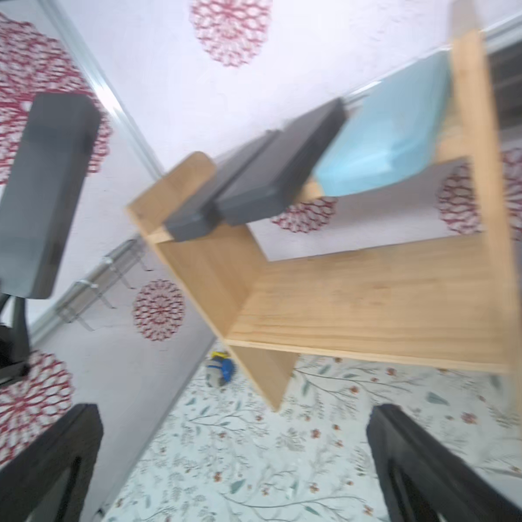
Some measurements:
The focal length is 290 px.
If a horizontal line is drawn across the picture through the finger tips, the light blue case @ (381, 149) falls above it.
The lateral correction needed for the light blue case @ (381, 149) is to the right.
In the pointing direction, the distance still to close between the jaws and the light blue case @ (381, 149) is 0.13 m.
